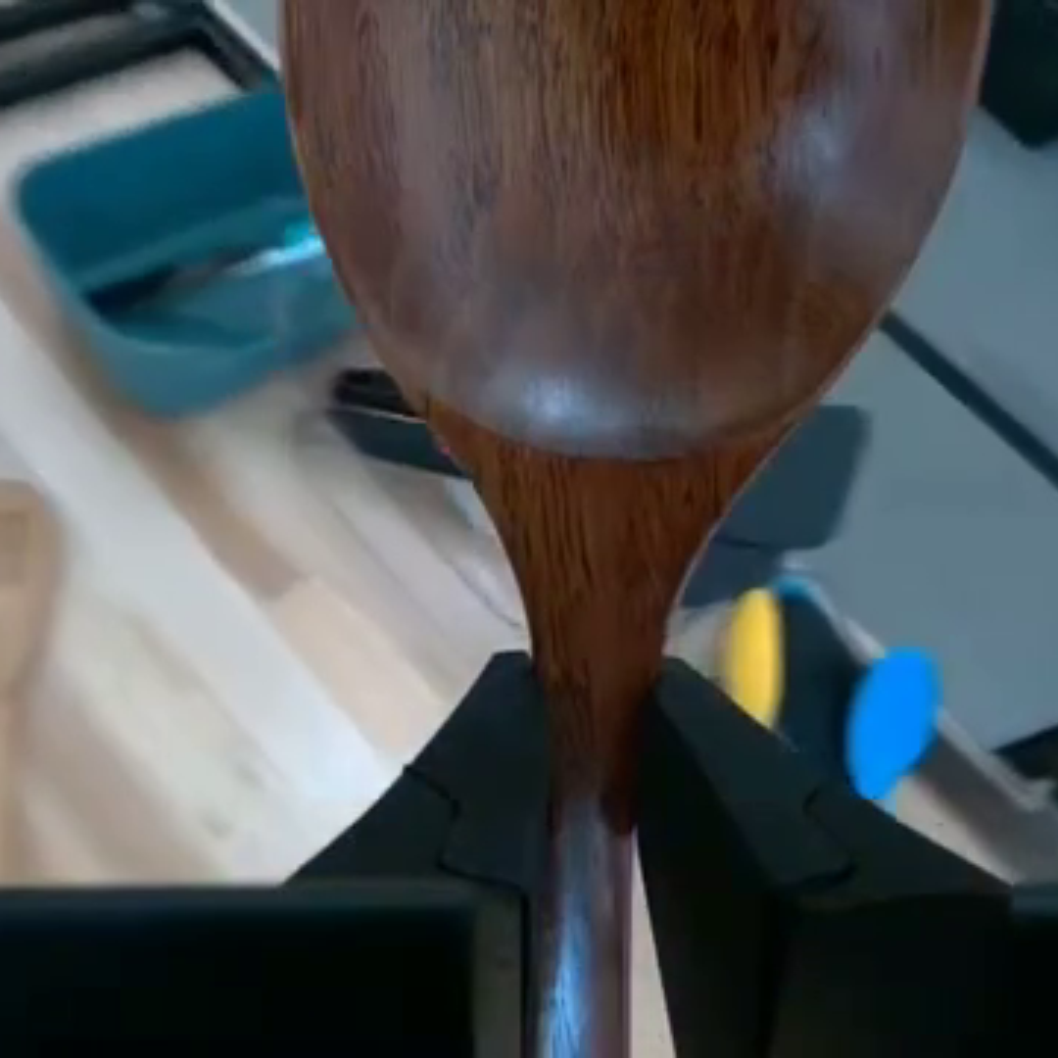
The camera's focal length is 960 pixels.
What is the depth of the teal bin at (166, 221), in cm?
53.1
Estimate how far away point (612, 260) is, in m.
0.078
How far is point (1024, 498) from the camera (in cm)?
182.9
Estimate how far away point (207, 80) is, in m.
0.662
